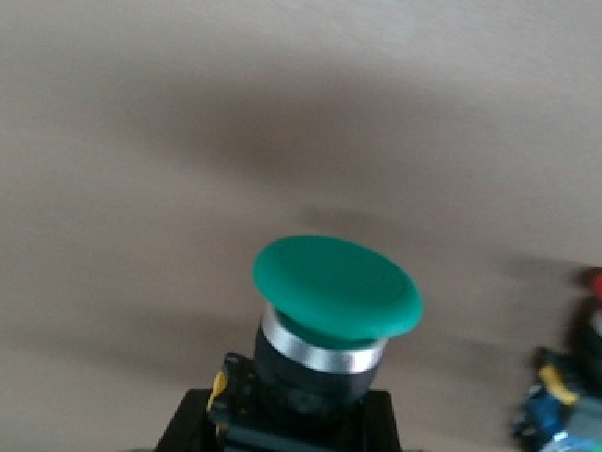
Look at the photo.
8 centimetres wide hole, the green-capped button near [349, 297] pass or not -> Yes.
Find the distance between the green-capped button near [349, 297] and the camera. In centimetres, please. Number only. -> 13.3
